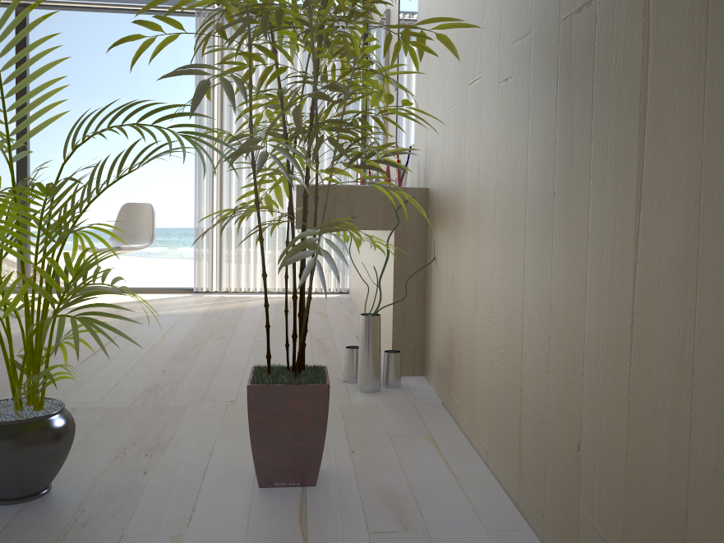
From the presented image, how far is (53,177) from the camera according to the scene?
48.1 ft

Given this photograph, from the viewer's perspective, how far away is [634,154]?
113cm

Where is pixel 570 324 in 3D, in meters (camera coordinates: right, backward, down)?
(0.40, -1.40, 0.10)

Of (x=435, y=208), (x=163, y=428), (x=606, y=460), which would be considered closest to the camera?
(x=606, y=460)

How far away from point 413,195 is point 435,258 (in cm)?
31

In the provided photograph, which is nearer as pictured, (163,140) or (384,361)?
(384,361)

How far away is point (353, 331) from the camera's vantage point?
401 cm

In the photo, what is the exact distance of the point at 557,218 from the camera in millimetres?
1472

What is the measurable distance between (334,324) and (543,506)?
274cm

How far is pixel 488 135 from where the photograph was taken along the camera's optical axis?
201 centimetres

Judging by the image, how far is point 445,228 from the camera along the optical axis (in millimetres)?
2595

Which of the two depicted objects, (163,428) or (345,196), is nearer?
(163,428)

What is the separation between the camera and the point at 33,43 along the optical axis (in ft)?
5.20

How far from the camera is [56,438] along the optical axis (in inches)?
67.6

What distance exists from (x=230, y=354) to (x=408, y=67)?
5.29 feet

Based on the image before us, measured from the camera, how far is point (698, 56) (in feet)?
3.10

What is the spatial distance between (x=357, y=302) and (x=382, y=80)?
3.00 meters

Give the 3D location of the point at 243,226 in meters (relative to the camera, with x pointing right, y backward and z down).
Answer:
(-0.87, -5.35, -0.33)

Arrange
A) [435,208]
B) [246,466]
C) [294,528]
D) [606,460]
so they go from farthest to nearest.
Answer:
[435,208], [246,466], [294,528], [606,460]

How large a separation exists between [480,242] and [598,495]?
0.95 metres

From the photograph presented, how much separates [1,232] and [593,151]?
1288 mm

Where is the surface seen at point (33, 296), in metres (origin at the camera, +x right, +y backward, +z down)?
(-0.76, -1.72, 0.06)

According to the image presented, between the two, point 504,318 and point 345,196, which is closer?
point 504,318
